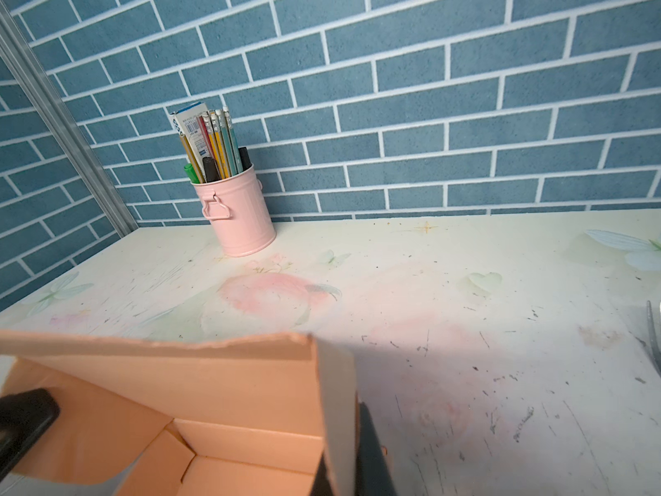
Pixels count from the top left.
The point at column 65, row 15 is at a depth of 511 mm.
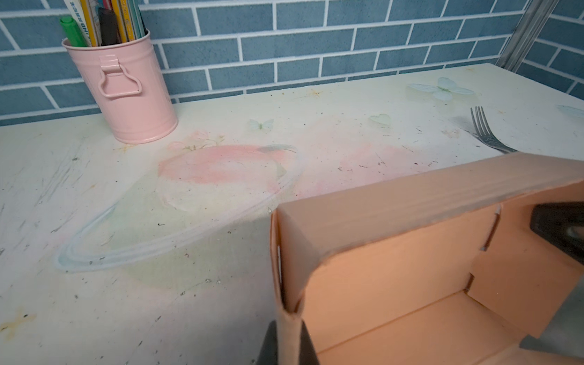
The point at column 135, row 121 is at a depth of 324 mm.
